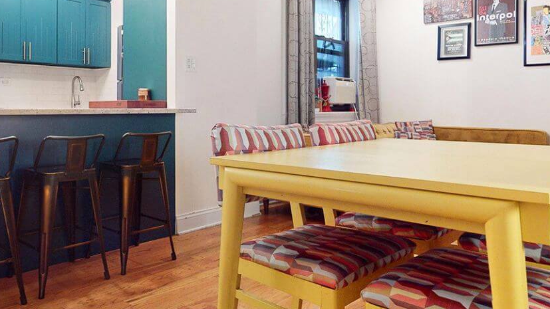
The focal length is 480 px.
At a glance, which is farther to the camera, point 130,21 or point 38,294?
point 130,21

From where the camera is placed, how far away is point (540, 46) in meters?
5.43

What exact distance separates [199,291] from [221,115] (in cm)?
181

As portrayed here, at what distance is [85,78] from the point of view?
5.57 metres

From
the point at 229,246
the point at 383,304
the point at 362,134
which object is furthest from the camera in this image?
the point at 362,134

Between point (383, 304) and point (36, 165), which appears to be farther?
point (36, 165)

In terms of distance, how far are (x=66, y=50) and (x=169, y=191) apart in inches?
103

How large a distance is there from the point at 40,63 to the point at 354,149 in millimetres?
4195

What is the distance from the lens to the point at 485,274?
1464mm

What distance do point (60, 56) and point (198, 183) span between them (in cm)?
252

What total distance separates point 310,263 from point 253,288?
51.8 inches

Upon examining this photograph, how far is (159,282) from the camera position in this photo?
2.66 m

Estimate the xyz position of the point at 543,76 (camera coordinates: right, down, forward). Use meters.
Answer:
(2.69, -0.86, 5.46)

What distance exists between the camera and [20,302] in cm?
227

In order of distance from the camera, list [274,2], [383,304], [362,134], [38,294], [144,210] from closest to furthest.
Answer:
[383,304], [38,294], [362,134], [144,210], [274,2]

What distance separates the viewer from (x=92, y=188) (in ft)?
8.43

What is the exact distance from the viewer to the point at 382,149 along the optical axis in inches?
80.7

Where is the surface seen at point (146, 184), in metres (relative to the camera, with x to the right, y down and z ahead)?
(-0.95, 0.21, 3.38)

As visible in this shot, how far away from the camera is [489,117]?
5788 millimetres

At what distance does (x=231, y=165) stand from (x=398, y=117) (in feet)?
16.7

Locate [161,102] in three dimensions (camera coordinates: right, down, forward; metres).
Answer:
(-0.89, -0.41, 3.55)

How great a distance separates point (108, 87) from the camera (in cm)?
566
